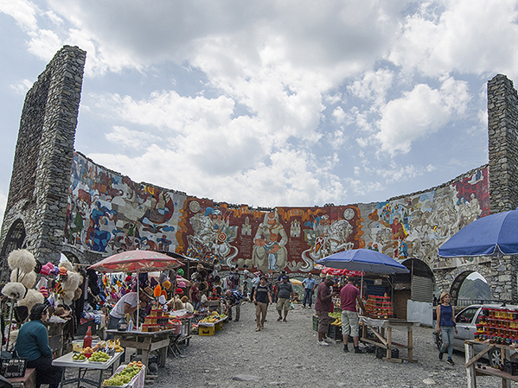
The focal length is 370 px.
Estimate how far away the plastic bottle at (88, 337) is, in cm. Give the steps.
Edge pixels: (89, 326), (86, 347)
True size ≈ 31.4 cm
Size in the image = √((89 - 86)² + (347 - 326)²) = 21 px
Depth = focal length · true size / size in the image = 370 · 31.4 / 21 = 553.2 cm
